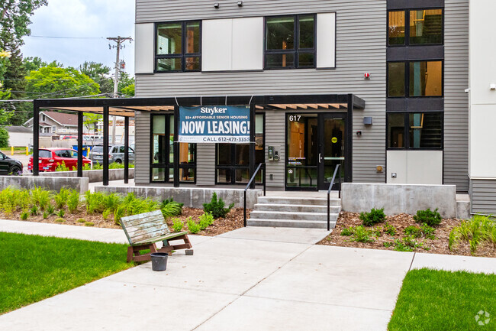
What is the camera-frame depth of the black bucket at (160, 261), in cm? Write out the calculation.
Opposite edges: (159, 252), (159, 271)
Actual size parallel to the image plane ~ 29.7 cm
Size in pixels = 271 - 252 = 19 px
Focal length ~ 530 px
Depth = focal length * actual size / size in pixels = 530 * 29.7 / 19 = 828.5 cm
